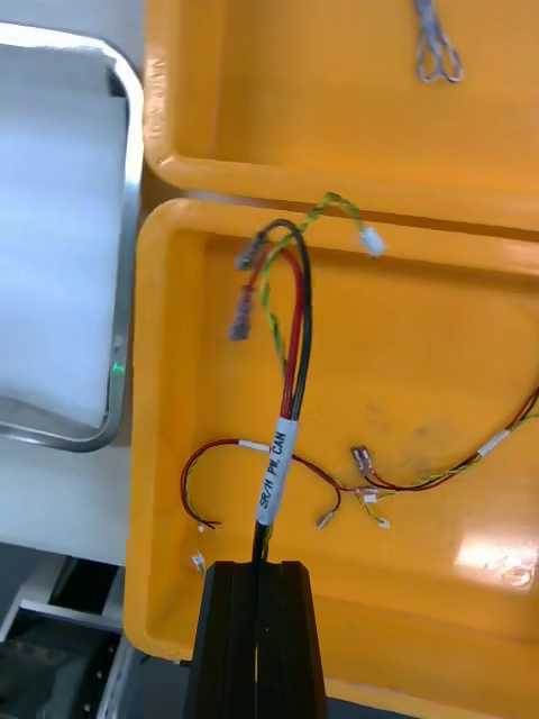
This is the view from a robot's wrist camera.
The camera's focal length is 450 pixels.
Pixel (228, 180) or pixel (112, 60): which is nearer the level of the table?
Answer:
pixel (112, 60)
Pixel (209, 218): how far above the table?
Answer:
6.0 cm
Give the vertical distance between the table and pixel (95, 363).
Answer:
0.0 cm
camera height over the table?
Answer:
28.6 cm
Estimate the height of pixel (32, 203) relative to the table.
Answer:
0.0 cm
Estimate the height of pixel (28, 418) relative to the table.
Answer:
1.7 cm
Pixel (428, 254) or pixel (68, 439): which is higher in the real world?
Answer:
pixel (428, 254)
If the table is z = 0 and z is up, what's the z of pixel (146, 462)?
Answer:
6.2 cm
